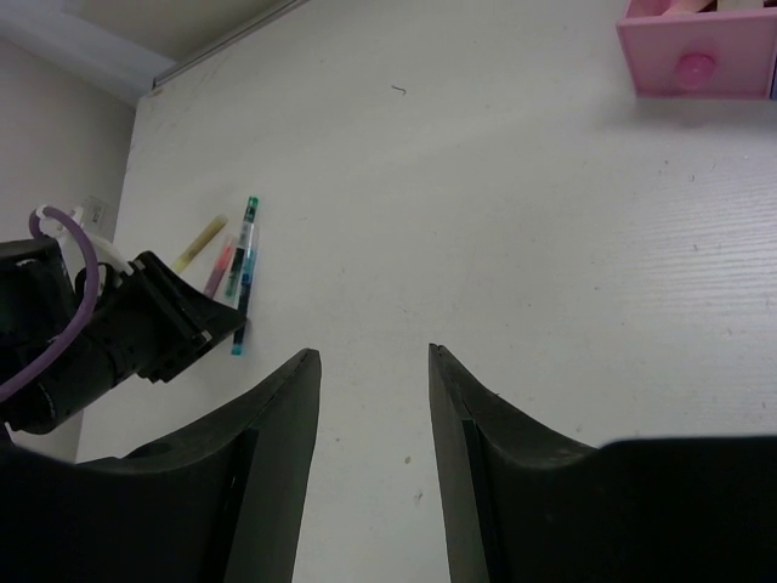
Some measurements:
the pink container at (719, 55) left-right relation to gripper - Right.
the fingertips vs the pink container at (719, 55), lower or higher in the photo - Lower.
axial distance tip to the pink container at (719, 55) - 18.2 cm.
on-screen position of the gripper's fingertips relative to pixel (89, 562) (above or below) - Above.
